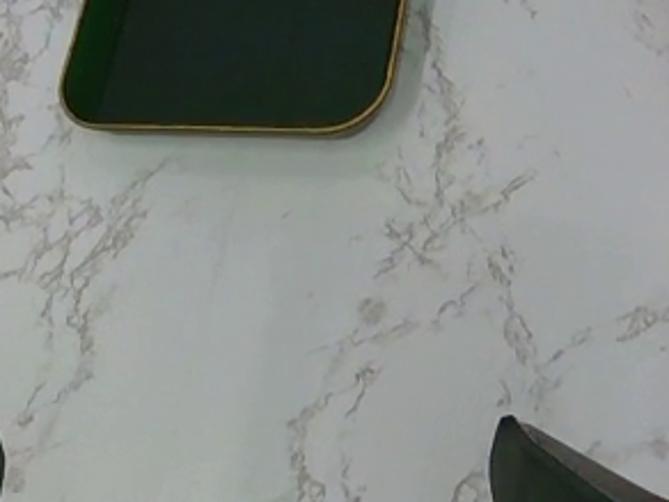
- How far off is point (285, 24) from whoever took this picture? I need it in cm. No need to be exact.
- Roughly 49 centimeters
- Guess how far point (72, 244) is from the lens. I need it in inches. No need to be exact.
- Roughly 18 inches
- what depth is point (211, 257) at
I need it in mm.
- Roughly 446 millimeters
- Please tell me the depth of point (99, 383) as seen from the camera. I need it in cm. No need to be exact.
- Roughly 43 centimeters
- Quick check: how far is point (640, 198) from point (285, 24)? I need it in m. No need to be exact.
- Roughly 0.20 meters
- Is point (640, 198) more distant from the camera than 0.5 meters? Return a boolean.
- False
